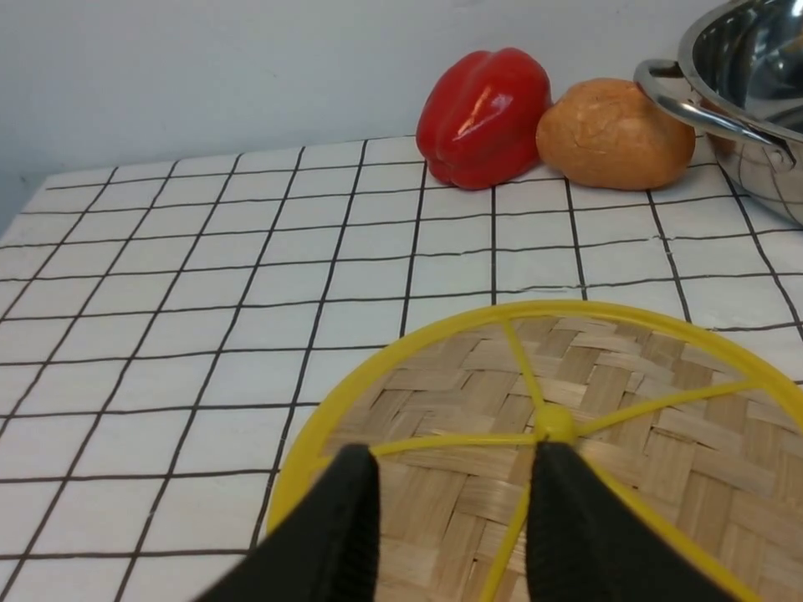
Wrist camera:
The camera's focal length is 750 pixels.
Which is nearer to bumping into the top border of the picture: the lid or the pepper near [485, 114]?
1: the pepper 2: the lid
1: the pepper
Tracing a straight line with your finger from the pepper near [485, 114] toward the roll, do you move right or left?
1: right 2: left
1: right
If the camera pans right, will the roll drift toward the middle of the frame?
1: yes 2: no
1: yes
For which would a laser rangefinder at the camera measure a longer light flight time: the roll or the lid?
1: the roll 2: the lid
1: the roll
If the lid stays put and the pepper near [485, 114] is nudged so they separate, which way is the pepper near [485, 114] nudged, right or left, as the camera sees it?
1: left 2: right
1: left
If a flash went off at the camera, which object would its light reach last, the lid or the pepper near [485, 114]?
1: the pepper 2: the lid
1: the pepper
